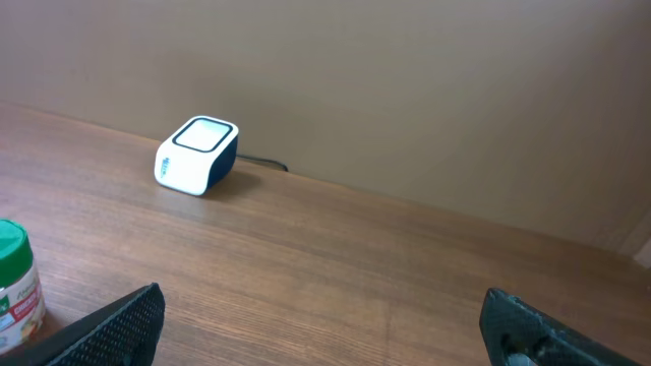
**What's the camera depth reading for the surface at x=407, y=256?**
47.1 centimeters.

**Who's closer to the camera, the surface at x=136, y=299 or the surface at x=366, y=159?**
The surface at x=136, y=299.

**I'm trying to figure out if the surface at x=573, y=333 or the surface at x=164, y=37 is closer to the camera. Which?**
The surface at x=573, y=333.

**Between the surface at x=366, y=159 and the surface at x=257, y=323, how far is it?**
38.3 centimeters.

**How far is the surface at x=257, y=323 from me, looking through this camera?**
31.6 centimeters.

